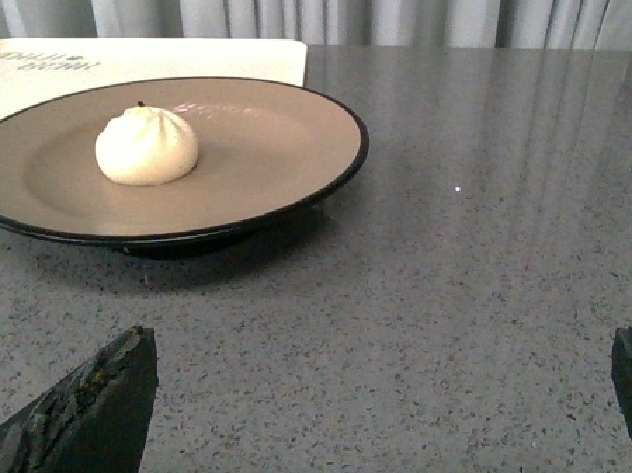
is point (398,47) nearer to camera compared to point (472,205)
No.
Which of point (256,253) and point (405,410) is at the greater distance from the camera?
point (256,253)
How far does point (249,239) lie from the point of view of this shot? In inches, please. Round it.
12
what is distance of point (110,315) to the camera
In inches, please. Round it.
10
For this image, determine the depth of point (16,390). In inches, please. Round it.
9
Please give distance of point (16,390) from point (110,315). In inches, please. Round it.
2
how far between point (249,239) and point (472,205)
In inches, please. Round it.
6
